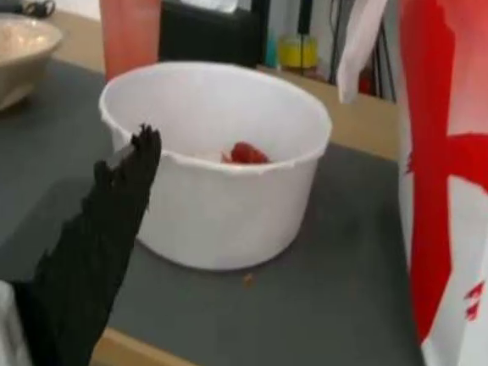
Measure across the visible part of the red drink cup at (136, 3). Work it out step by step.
Real size ≈ 7.0 cm
Edge pixels: (100, 7), (160, 1)
Size in pixels = √((160 − 100)² + (7 − 1)²) = 60 px
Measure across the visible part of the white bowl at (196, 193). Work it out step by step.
Real size ≈ 21.9 cm
Edge pixels: (180, 264), (227, 65)
Size in pixels = √((227 − 180)² + (264 − 65)²) = 204 px
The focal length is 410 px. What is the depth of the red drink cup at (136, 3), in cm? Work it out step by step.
Depth = focal length × real size / size in pixels = 410 × 7.0 / 60 = 47.8 cm
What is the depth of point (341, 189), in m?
0.529
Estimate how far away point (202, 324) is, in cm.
32.7
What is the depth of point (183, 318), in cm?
32.9
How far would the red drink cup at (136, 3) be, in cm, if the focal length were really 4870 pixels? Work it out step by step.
Depth = focal length × real size / size in pixels = 4870 × 7.0 / 60 = 568.2 cm
